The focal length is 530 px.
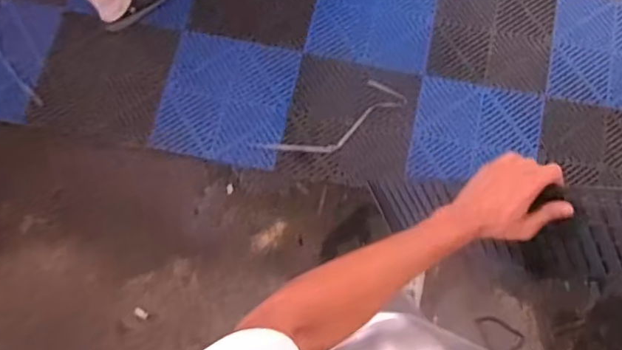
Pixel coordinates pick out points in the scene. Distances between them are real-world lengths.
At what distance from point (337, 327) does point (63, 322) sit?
1319 mm

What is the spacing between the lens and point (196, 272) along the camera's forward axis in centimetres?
167.6

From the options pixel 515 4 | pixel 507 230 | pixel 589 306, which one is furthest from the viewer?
pixel 515 4

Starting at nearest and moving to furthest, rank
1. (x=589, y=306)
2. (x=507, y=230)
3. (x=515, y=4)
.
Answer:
(x=507, y=230) → (x=589, y=306) → (x=515, y=4)

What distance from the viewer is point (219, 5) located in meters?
1.753

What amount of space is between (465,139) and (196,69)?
86.8 cm

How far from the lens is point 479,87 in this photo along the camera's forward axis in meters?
1.602

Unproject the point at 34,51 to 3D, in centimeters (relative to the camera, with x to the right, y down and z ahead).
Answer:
(-81.4, -38.0, 178.5)

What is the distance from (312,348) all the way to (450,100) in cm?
126.5

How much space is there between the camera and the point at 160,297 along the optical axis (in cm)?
165.3

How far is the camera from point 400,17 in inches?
66.73

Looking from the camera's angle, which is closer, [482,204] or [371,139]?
[482,204]

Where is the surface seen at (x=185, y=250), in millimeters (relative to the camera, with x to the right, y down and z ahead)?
(-357, 222, 1700)

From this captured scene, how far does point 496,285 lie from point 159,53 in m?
1.269

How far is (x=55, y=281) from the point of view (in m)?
1.775

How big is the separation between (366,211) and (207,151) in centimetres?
51.4

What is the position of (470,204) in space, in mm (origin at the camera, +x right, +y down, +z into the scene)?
(192, 36, 612)

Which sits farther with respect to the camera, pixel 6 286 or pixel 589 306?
pixel 6 286

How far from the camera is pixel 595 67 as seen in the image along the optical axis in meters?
1.551

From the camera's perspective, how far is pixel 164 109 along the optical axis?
170.8 cm

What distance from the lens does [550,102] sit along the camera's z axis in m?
1.557

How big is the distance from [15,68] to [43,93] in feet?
0.361

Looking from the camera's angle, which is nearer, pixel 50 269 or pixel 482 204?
pixel 482 204
